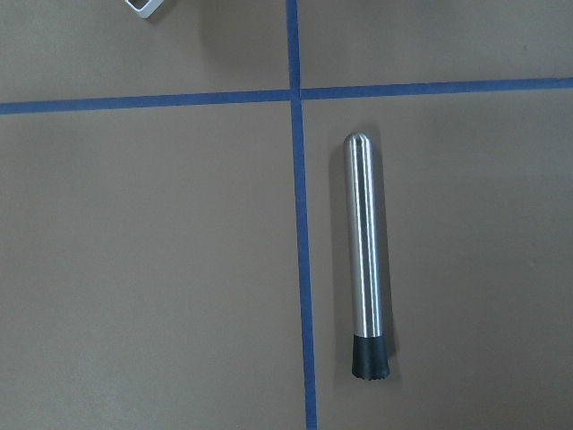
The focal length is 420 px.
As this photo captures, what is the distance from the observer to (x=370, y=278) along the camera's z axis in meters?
0.350

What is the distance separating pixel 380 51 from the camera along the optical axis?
364 millimetres

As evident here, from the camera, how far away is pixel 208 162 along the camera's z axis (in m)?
0.365

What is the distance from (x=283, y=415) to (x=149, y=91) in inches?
12.16

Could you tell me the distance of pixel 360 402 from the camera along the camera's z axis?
372 mm

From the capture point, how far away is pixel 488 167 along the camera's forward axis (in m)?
0.368

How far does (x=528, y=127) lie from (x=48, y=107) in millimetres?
421

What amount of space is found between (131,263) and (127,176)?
0.076 m

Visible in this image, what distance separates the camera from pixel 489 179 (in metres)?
0.368

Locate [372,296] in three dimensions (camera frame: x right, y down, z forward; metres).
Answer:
(0.071, 0.067, 0.349)

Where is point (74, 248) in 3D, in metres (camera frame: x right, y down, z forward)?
(-0.187, 0.027, 0.366)

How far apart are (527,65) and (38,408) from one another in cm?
53.1

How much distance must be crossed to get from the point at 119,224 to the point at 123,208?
1.5cm

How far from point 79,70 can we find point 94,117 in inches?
1.69

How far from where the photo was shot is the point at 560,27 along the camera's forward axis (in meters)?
0.364

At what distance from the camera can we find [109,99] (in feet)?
1.189

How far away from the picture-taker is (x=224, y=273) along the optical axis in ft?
1.209

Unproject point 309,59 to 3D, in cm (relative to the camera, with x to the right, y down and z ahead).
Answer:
(1.9, -13.8, 36.3)
